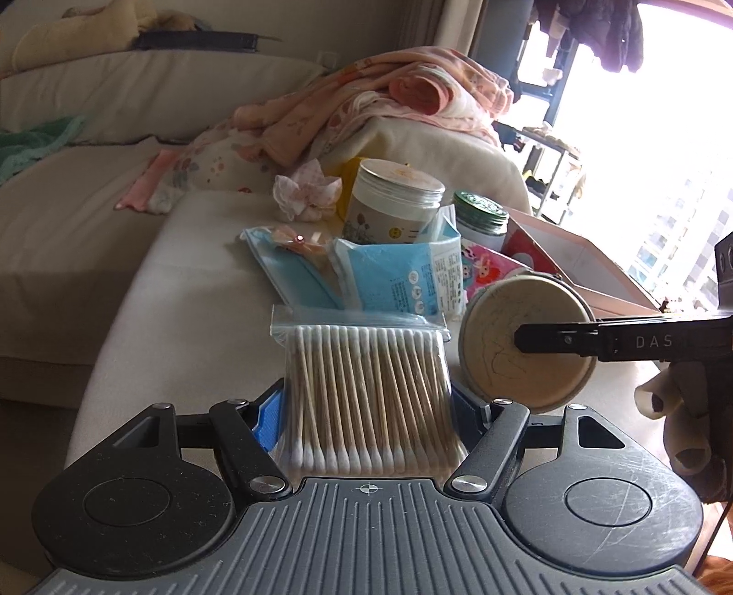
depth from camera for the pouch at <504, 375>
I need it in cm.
Roughly 18.4 centimetres from the viewpoint.
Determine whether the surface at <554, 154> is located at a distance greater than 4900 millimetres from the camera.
No
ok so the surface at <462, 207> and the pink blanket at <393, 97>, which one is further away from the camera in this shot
The pink blanket at <393, 97> is further.
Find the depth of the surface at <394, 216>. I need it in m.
0.256 metres, roughly.
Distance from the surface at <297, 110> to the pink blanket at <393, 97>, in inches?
About 6.2 inches apart.
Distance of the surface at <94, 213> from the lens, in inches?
Roughly 15.7 inches.
